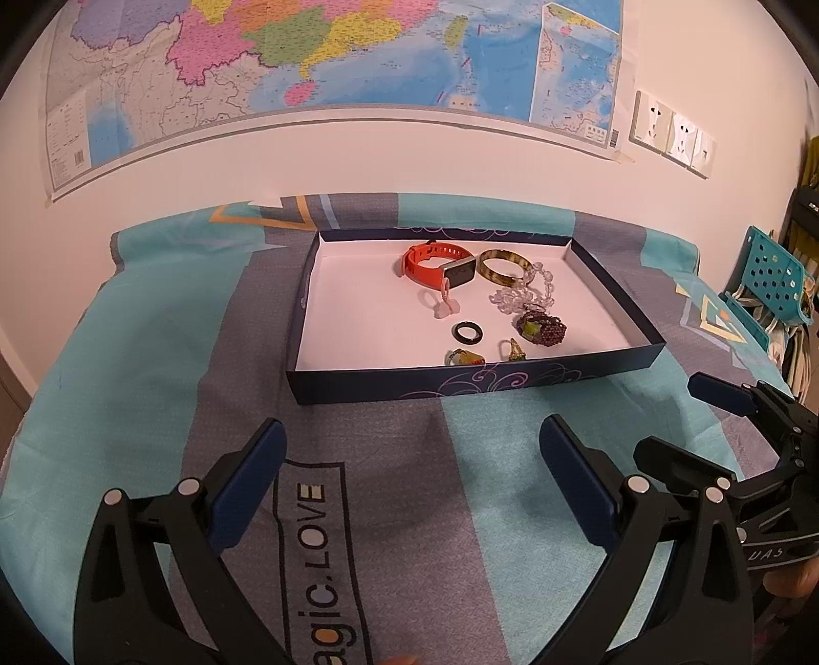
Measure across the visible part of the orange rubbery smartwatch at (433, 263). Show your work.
Physical size ≈ 6.9 cm
Opposite edges: (402, 256), (474, 274)
Apparent size = √((474 - 402)² + (274 - 256)²) = 74 px
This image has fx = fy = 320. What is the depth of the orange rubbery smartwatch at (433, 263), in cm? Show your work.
Distance from the camera = focal length × physical size / apparent size = 320 × 6.9 / 74 = 29.8 cm
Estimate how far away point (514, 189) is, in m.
0.376
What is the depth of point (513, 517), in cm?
14.1
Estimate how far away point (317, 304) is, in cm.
25.7
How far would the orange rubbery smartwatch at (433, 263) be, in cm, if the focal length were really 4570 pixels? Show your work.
Distance from the camera = focal length × physical size / apparent size = 4570 × 6.9 / 74 = 426.1 cm
